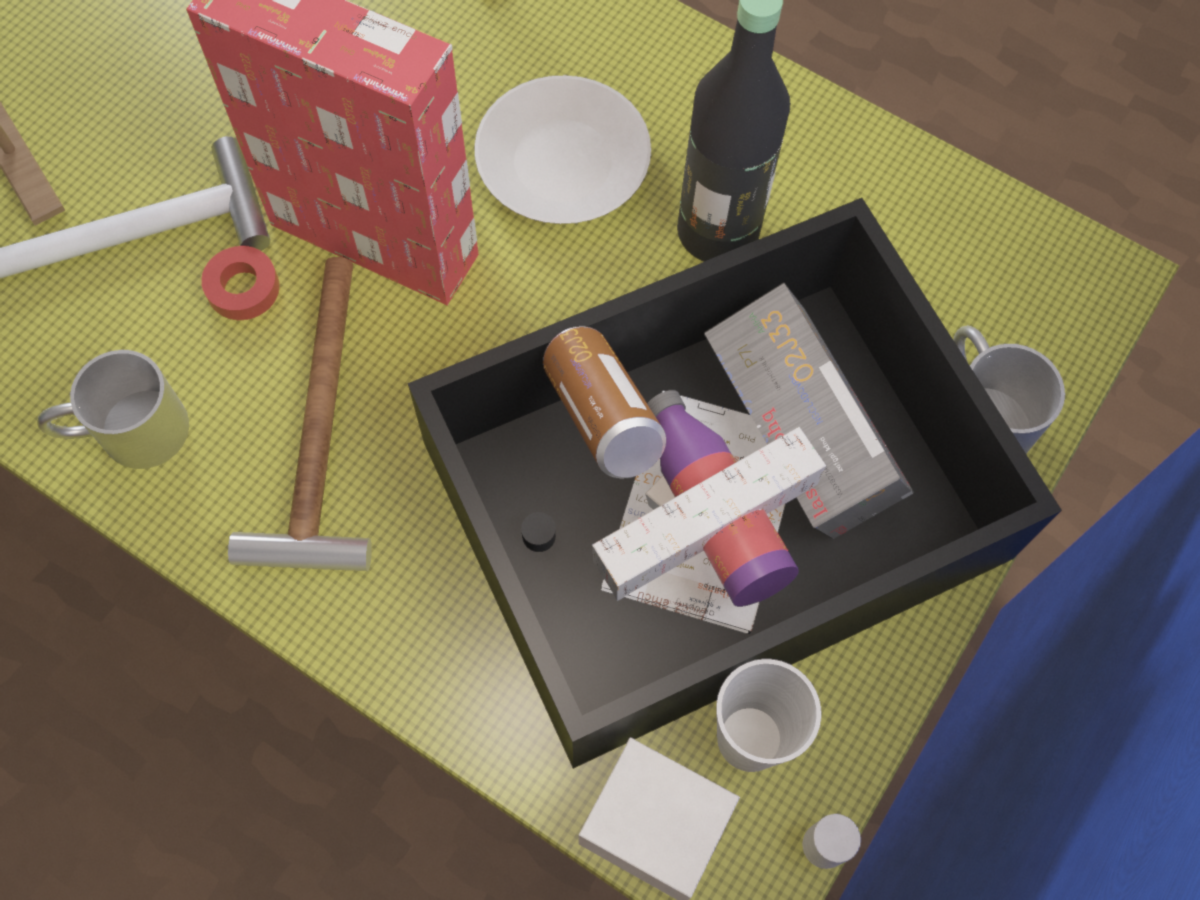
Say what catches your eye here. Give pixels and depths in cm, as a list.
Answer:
- bottle [734, 139]: 102.5 cm
- box [813, 402]: 104.8 cm

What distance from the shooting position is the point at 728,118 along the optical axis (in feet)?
3.330

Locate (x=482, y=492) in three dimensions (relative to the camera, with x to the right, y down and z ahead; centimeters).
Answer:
(-9.8, 3.5, 110.8)

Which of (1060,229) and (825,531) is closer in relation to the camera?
(825,531)

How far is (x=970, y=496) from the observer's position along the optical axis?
1.092 meters

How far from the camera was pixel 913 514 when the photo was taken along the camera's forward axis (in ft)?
3.632

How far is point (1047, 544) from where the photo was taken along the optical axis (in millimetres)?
2096

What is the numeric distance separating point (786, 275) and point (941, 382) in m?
0.162

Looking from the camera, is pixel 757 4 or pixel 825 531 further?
pixel 825 531

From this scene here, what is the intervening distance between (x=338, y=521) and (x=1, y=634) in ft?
3.824

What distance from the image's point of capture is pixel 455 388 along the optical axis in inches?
40.52

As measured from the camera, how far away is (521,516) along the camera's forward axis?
1100 millimetres

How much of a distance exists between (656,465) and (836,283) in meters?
0.236

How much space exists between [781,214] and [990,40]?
1.476 m

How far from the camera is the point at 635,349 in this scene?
1.117 metres

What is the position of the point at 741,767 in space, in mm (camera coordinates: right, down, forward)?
(107, 240, 1006)

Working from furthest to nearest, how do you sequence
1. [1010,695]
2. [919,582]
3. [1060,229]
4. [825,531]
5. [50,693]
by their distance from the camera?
[50,693] > [1010,695] > [1060,229] > [825,531] > [919,582]

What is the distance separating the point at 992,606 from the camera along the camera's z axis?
2.056 metres
